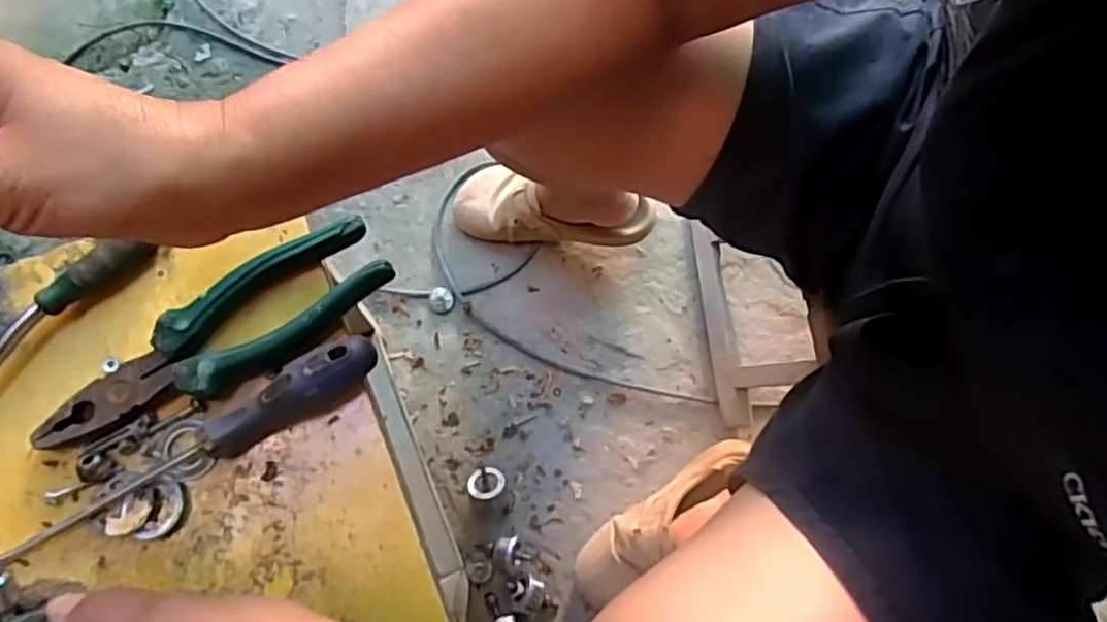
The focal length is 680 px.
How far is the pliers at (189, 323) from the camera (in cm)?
38.5
